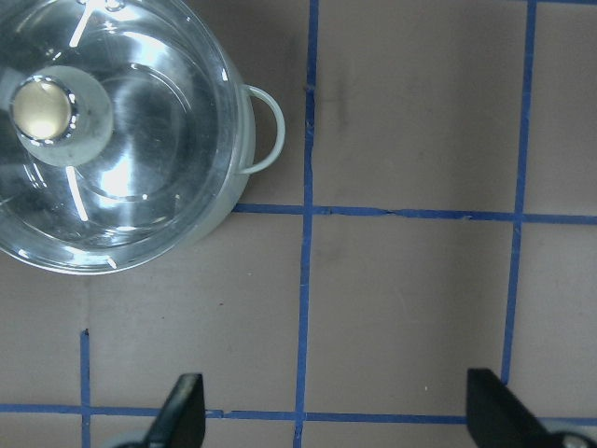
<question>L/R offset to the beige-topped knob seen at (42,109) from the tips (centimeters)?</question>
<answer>Maybe 17.8 cm left.</answer>
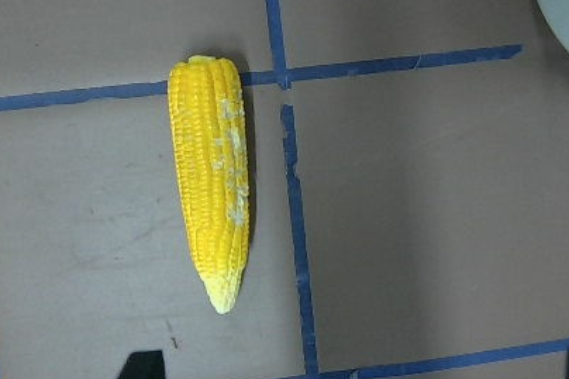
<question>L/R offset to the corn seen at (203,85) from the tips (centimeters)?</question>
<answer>Maybe 8.5 cm left.</answer>
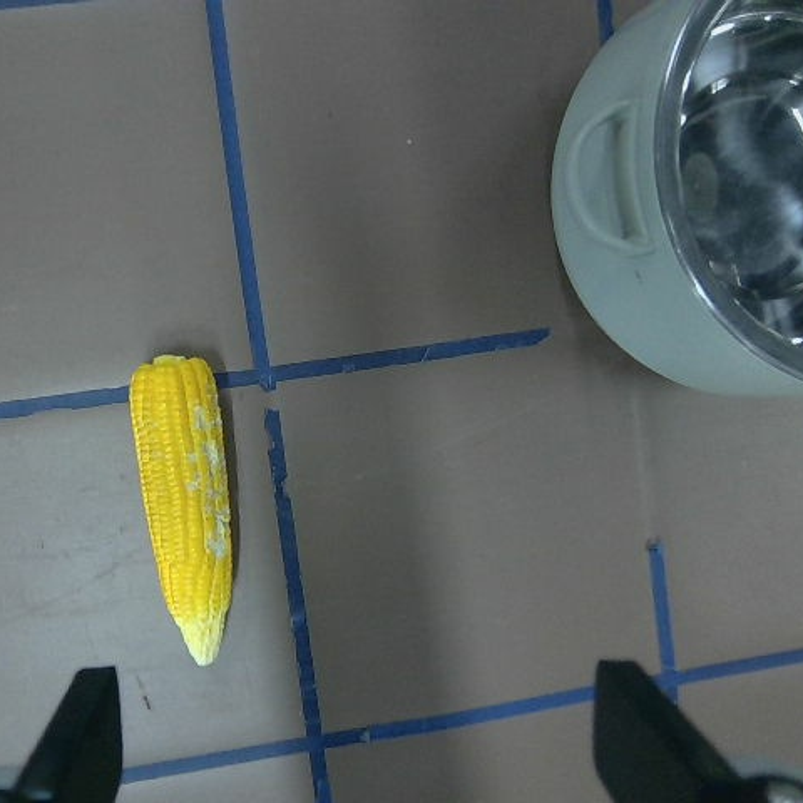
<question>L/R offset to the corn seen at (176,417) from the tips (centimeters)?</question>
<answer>Maybe 7.8 cm left.</answer>
